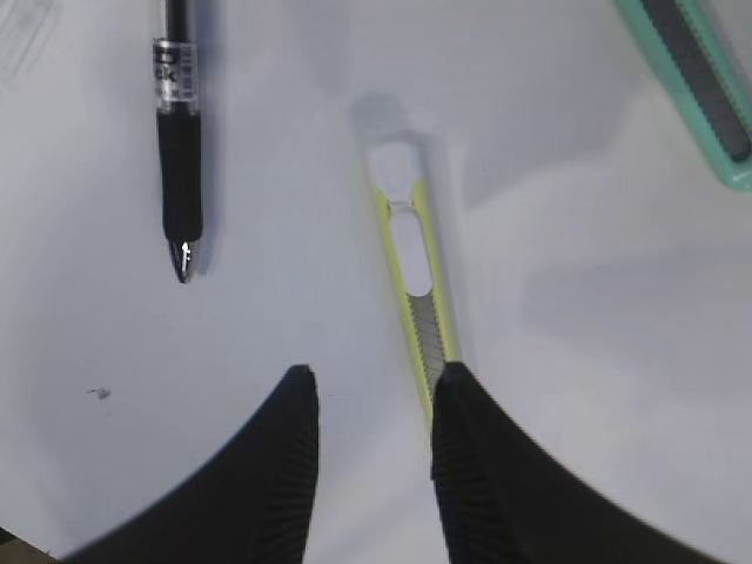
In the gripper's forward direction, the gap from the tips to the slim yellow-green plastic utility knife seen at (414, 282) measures 2.1 in.
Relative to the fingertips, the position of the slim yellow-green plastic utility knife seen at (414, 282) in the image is higher.
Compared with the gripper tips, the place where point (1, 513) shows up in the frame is lower.
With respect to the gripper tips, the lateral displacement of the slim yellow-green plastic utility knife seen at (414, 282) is 0.5 in right.
